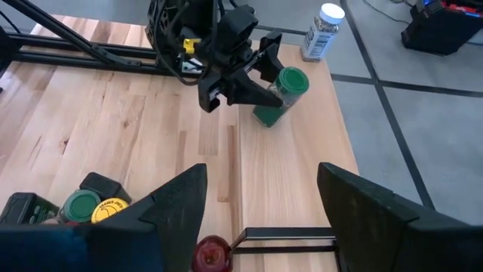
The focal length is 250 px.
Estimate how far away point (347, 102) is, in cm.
179.9
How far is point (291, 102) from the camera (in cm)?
35.4
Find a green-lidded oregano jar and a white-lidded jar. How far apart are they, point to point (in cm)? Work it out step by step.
Green-lidded oregano jar: at (289, 87), depth ≈ 33.7 cm
White-lidded jar: at (324, 27), depth ≈ 46.3 cm
Offset in the image plane ≈ 16.7 cm
Depth offset = 46.3 - 33.7 = 12.6 cm
Straight-line distance = √(offset in the image plane² + depth offset²) = √(16.7² + 12.6²) = 20.9 cm
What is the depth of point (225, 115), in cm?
59.2
